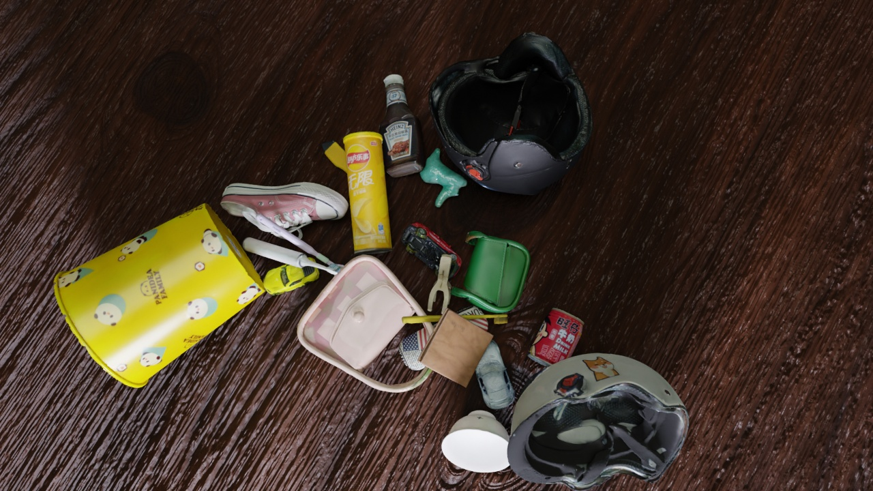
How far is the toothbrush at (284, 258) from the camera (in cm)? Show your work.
Edge pixels: (242, 243), (337, 271)
Actual span across the line of sight ≈ 17.4 cm
Apparent span = sqrt((337 - 242)^2 + (271 - 243)^2) = 99 px
Focal length ≈ 630 px
Depth = focal length * actual span / apparent span = 630 * 17.4 / 99 = 110.7 cm
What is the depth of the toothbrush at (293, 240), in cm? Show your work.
Edge pixels: (250, 212), (340, 269)
Actual span across the line of sight ≈ 18.9 cm
Apparent span = sqrt((340 - 250)^2 + (269 - 212)^2) = 107 px
Depth = focal length * actual span / apparent span = 630 * 18.9 / 107 = 111.3 cm
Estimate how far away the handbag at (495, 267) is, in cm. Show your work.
Edge pixels: (504, 239), (484, 310)
Actual span across the line of sight ≈ 12.8 cm
Apparent span = sqrt((504 - 484)^2 + (310 - 239)^2) = 74 px
Depth = focal length * actual span / apparent span = 630 * 12.8 / 74 = 109.0 cm
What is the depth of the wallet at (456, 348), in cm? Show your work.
Edge pixels: (470, 321), (441, 375)
Actual span across the line of sight ≈ 10.2 cm
Apparent span = sqrt((470 - 441)^2 + (375 - 321)^2) = 61 px
Depth = focal length * actual span / apparent span = 630 * 10.2 / 61 = 105.3 cm
